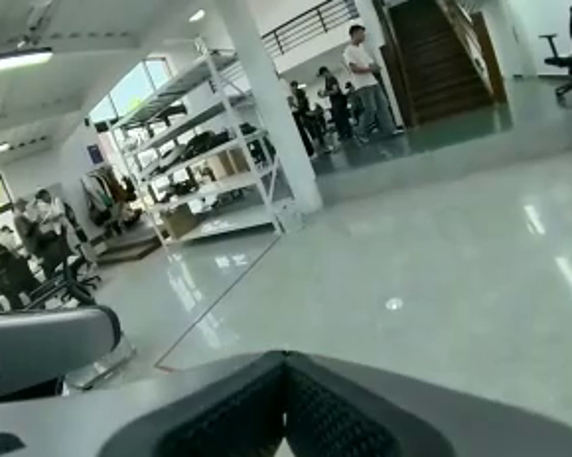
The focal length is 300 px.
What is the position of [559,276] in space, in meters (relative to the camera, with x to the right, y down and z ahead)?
(1.144, 0.218, 0.984)

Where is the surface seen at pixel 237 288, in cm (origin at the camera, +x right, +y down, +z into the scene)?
(-35.4, 44.4, 215.2)

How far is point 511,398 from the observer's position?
69.7 centimetres

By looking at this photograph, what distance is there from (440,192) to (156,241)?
13.316 ft

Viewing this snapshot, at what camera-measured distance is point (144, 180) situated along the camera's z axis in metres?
3.578

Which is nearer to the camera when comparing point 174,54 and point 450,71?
point 450,71

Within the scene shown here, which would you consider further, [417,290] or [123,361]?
[123,361]

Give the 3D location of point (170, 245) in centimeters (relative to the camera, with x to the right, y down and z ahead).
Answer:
(-173.6, 26.2, 430.8)

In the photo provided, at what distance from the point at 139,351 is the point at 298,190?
212.6cm

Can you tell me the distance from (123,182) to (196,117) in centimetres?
411.3

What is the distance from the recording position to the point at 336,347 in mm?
1238

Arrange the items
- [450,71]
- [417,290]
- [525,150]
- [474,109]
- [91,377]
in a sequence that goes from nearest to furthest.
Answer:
[417,290] → [91,377] → [525,150] → [474,109] → [450,71]

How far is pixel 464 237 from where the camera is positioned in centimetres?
158.1

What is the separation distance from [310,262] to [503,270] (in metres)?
1.229

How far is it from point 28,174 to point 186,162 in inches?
166.50

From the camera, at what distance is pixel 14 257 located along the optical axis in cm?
244.6

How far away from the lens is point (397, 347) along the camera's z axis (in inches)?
43.24

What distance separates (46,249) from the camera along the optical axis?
3.696 m

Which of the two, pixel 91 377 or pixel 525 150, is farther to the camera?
pixel 525 150

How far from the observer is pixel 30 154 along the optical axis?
15.232 ft

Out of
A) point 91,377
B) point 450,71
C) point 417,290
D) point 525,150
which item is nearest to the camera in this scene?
point 417,290

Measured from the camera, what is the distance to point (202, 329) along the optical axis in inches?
70.41

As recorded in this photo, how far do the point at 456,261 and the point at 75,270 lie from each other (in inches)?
175.94
